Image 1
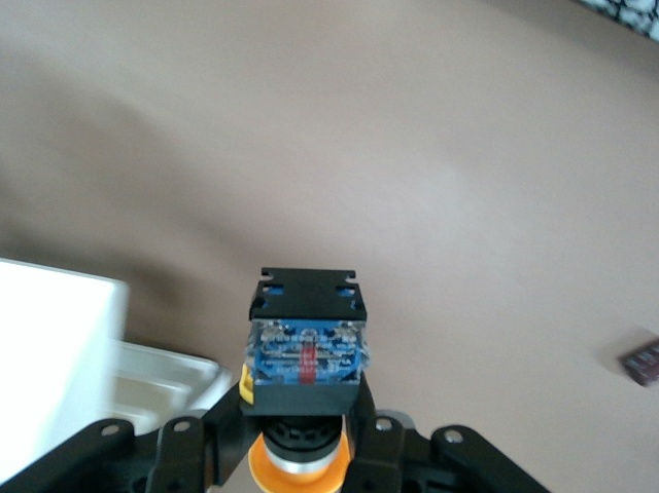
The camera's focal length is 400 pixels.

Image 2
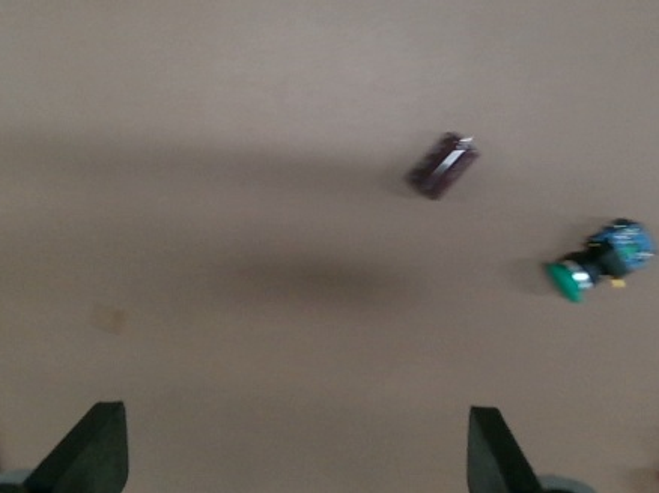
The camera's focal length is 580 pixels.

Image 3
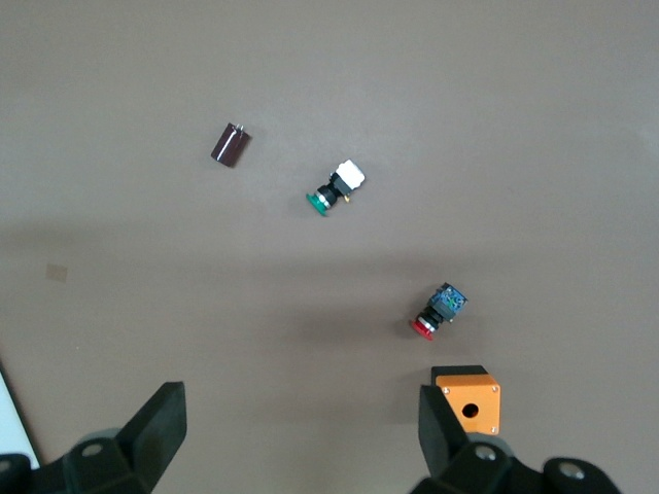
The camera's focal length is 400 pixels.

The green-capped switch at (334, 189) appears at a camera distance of 20.8 in.
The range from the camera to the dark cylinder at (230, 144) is 20.5 in.
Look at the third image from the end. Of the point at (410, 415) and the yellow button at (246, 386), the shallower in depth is the yellow button at (246, 386).
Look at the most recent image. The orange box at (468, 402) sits 20.6 in from the camera.
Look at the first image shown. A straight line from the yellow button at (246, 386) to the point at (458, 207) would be 13.7 in long.
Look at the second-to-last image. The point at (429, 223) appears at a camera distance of 19.3 in.
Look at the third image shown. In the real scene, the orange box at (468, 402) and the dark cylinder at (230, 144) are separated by 18.2 in, point to point.
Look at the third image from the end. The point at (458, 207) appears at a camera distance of 16.8 in.
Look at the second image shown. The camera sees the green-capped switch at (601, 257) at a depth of 18.4 in.
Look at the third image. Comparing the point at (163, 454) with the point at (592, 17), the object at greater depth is the point at (592, 17).
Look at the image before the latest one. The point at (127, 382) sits 21.0 in from the camera.
